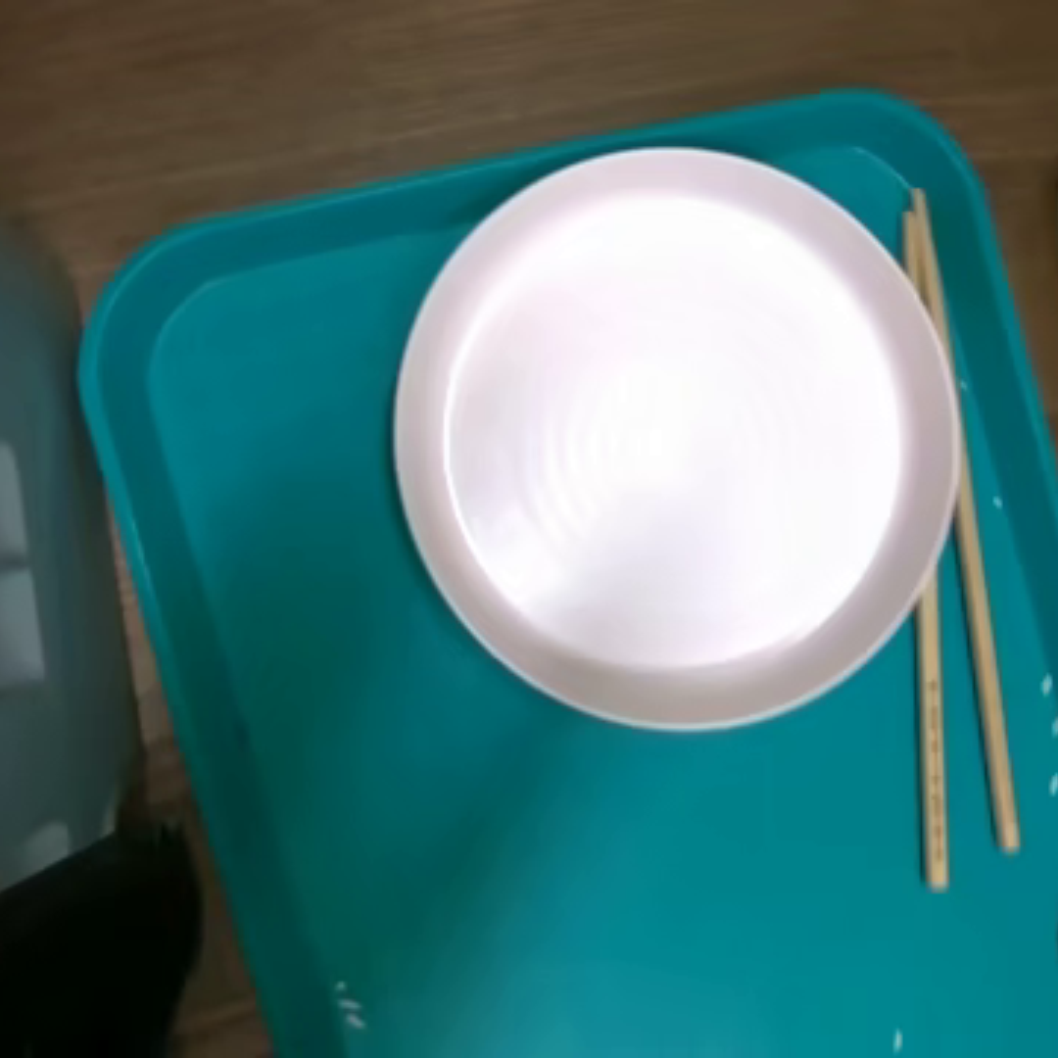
Is the white bowl at [680, 409] wider than 100 millimeters across? Return a boolean. True
Taking the wooden chopstick at [921, 216] as the reference point, is the white bowl at [680, 409] to the right or to the left in the picture? left
In the image, is the wooden chopstick at [921, 216] down or up with respect to the white bowl at [680, 409]? up
